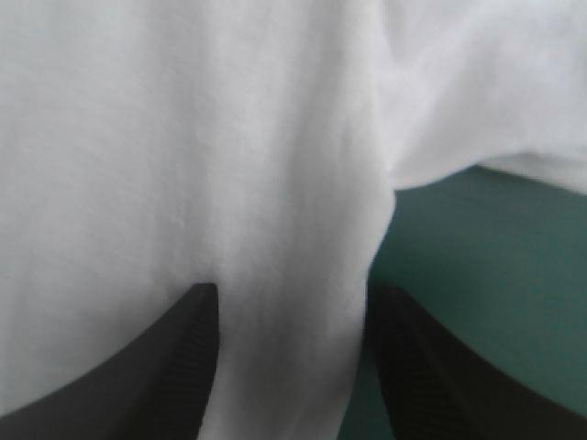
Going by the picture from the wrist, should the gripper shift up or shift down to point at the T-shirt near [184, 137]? up
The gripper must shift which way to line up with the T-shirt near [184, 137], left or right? left
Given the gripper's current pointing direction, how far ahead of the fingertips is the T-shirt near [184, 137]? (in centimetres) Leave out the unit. 1.3
